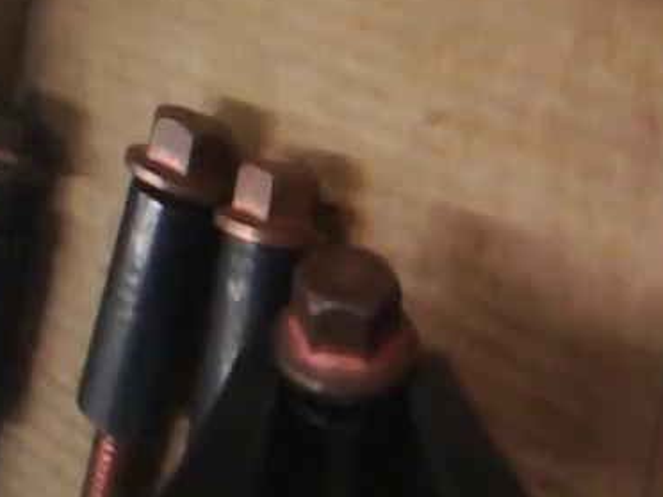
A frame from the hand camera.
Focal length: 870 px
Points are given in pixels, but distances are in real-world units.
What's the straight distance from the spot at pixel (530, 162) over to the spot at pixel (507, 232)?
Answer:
The distance is about 1.2 cm.
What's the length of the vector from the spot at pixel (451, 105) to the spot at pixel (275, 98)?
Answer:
Best guess: 3.4 cm.
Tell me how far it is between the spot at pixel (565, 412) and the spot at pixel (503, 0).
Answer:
Just about 6.8 cm.
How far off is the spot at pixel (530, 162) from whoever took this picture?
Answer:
That's 14.3 cm.
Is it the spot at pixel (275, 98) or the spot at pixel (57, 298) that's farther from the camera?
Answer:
That's the spot at pixel (57, 298).
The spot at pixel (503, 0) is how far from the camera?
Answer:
It's 14.2 cm away.
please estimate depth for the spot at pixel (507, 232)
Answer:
Close to 14.6 cm.
